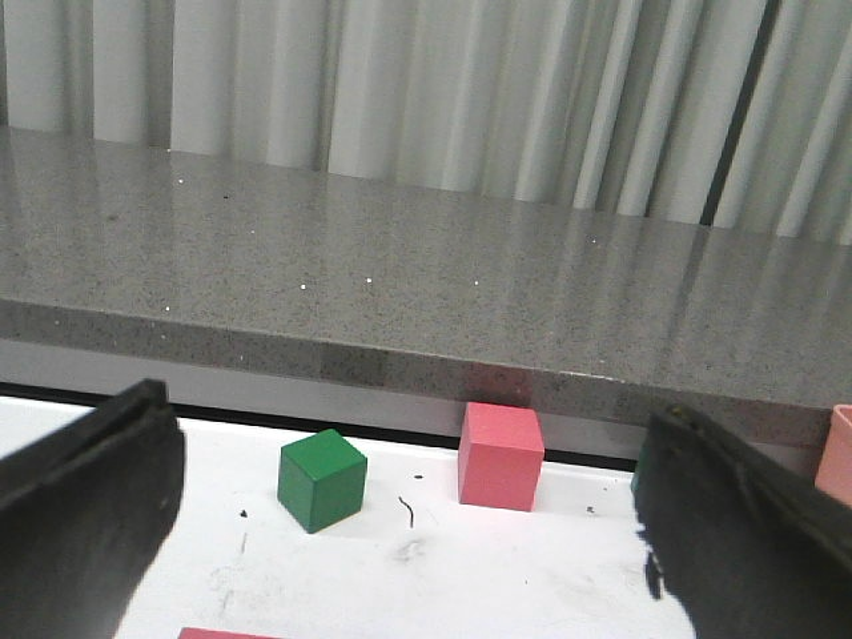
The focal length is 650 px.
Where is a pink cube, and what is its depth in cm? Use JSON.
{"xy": [501, 449], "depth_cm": 51.0}
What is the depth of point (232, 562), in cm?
44.8
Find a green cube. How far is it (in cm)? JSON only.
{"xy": [324, 469], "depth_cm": 47.4}
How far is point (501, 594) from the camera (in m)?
0.454
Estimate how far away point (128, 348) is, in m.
0.569
